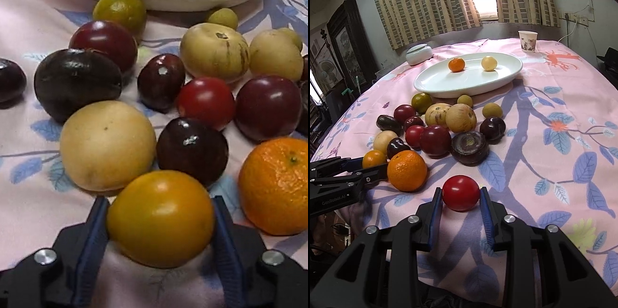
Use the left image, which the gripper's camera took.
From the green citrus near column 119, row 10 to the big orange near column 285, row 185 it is 14.4 centimeters.
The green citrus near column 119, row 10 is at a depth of 17.7 centimeters.
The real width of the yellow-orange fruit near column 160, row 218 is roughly 3.7 centimeters.
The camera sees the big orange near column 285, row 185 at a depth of 11.0 centimeters.
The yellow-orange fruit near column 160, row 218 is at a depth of 9.5 centimeters.
